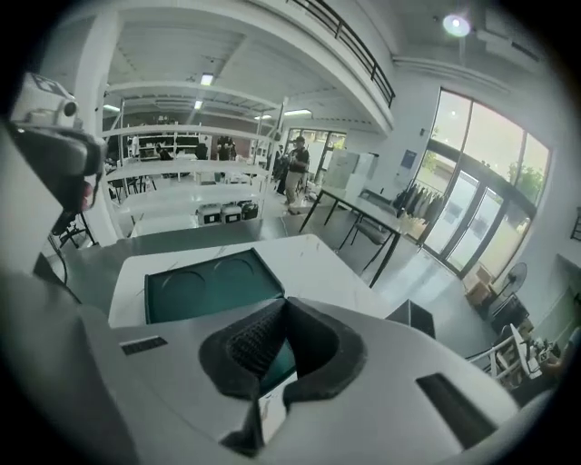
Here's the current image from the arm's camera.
Please estimate how far the point at 387,182 lies from the point at 224,185. Use meters.
Answer:
Approximately 3.95 metres
Depth of the point at 387,182 minus depth of the point at 356,251 in meters?
Answer:
Approximately 1.18 metres
distance from the point at 356,251 to the point at 202,193 in meters?
Answer:
Approximately 2.36 metres
